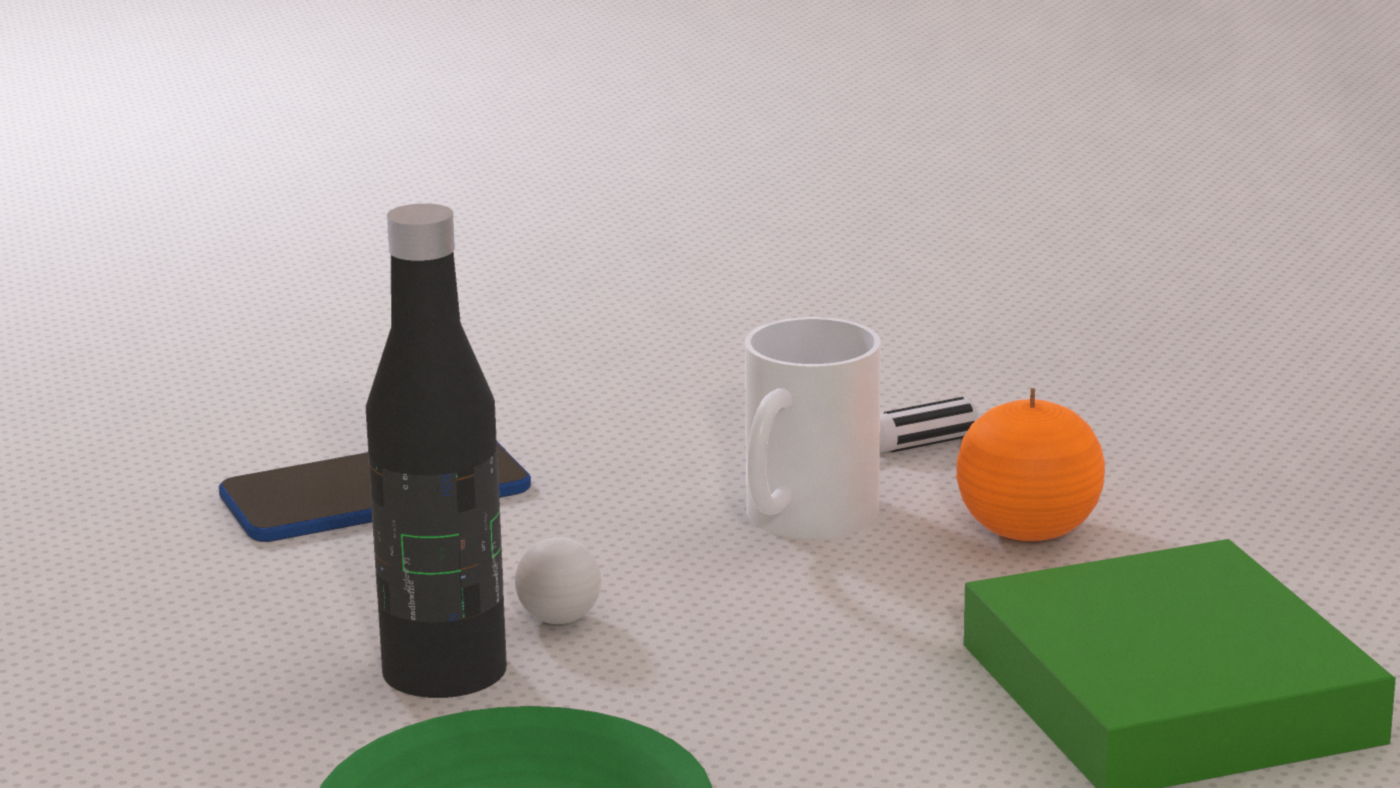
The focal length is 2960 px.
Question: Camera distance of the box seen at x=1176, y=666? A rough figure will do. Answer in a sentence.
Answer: The estimated depth of the box seen at x=1176, y=666 from the camera is 1.3 m.

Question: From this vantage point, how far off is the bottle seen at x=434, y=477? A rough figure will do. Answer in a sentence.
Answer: The estimated depth of the bottle seen at x=434, y=477 from the camera is 1.4 m.

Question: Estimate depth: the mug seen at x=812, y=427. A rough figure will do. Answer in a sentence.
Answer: By my estimate, the mug seen at x=812, y=427 is 1.5 m from the camera.

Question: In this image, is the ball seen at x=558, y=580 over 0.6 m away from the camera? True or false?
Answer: True.

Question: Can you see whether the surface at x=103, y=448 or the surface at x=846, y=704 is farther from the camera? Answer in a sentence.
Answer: For the surface at x=103, y=448 versus the surface at x=846, y=704, the deeper object is the surface at x=103, y=448.

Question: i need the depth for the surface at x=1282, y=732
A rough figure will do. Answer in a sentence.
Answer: The range from the camera to the surface at x=1282, y=732 is 1.3 m.

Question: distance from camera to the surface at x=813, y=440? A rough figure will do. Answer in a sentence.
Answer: The surface at x=813, y=440 is at a depth of 1.5 m.

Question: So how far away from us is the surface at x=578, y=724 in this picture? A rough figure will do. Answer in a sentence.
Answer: From the lens, the surface at x=578, y=724 is about 1.3 m away.

